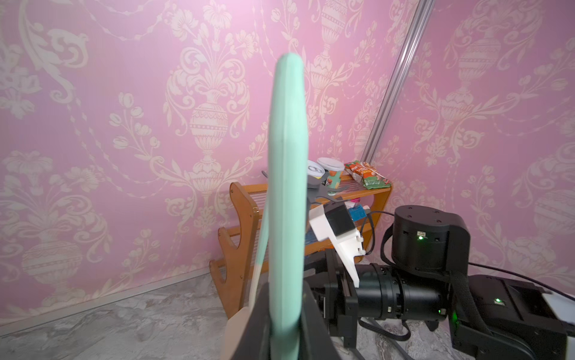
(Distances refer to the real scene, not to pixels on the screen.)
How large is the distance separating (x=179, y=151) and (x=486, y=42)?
815 mm

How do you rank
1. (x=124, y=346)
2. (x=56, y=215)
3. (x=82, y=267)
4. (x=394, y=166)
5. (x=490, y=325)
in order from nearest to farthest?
1. (x=490, y=325)
2. (x=56, y=215)
3. (x=124, y=346)
4. (x=82, y=267)
5. (x=394, y=166)

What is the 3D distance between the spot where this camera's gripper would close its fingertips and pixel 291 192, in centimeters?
6.0

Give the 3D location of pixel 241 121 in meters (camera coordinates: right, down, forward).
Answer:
(-0.104, -0.124, 0.480)

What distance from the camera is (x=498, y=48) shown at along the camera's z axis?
0.512 m

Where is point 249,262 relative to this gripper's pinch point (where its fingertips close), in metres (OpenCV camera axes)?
(-0.068, 0.098, 0.281)

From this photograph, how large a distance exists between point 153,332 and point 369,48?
2.829 feet

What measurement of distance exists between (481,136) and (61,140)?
0.929 metres

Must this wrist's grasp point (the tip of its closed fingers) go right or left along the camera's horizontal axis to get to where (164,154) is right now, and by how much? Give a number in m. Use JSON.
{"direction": "left", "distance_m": 0.253}

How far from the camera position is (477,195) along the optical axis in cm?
55.7

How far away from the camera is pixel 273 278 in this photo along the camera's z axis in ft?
0.211

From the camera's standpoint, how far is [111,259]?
17.73 inches

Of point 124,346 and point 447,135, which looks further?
point 447,135

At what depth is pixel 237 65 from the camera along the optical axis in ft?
1.409

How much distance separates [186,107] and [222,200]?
0.234 metres

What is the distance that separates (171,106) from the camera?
395 mm

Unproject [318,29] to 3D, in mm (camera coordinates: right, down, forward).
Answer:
(81, -336, 492)

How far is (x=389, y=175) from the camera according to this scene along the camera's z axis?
753 mm

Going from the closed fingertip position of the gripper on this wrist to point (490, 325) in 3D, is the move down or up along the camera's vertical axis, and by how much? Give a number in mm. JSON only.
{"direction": "down", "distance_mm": 81}

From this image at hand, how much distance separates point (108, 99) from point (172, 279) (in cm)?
42.1

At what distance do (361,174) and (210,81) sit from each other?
45.4 centimetres

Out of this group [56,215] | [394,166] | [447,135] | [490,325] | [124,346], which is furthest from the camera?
[394,166]

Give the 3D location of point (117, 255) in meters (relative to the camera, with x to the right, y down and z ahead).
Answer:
(-0.378, 0.166, 0.453)

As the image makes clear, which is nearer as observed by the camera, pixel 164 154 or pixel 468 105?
pixel 164 154

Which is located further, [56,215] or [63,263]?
[63,263]

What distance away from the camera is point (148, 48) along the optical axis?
345 millimetres

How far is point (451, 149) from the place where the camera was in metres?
0.598
